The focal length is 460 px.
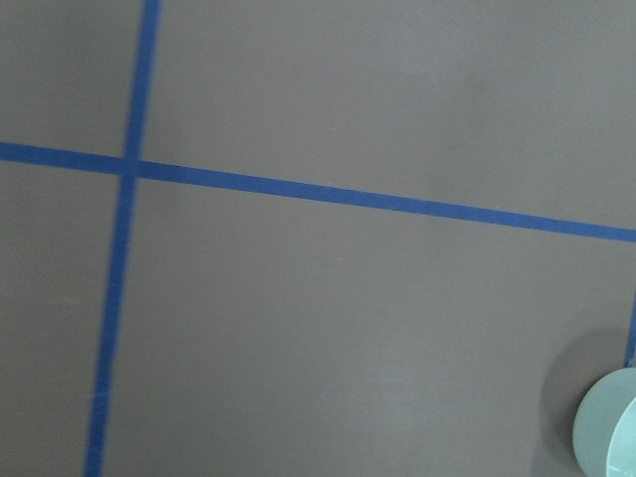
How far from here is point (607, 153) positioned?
14.06 inches

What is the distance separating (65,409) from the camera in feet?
0.89

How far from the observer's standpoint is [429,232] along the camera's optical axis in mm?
324

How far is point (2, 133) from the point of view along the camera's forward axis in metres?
0.25

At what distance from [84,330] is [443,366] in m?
0.24

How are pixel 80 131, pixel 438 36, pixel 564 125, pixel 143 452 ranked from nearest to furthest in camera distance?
pixel 80 131
pixel 143 452
pixel 438 36
pixel 564 125

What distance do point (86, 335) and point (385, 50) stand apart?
0.26 meters

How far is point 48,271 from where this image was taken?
264 millimetres

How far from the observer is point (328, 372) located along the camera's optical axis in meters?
0.31

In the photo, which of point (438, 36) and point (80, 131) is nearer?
point (80, 131)

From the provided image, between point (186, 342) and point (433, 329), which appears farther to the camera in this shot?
point (433, 329)

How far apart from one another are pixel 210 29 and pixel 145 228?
125 millimetres

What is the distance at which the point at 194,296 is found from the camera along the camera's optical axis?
287mm

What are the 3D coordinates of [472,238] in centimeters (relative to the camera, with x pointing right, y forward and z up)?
(11.2, 33.3, 0.1)

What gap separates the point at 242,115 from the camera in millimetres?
286

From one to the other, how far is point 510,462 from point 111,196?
1.135ft

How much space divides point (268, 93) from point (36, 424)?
24.2cm

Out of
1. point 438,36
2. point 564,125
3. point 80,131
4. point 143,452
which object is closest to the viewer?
point 80,131

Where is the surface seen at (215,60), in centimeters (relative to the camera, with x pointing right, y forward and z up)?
(-6.2, 27.9, 10.9)

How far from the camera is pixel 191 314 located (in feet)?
0.94

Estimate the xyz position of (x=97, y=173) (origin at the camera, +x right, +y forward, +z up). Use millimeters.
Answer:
(-128, 267, 39)

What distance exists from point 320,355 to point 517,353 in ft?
0.51
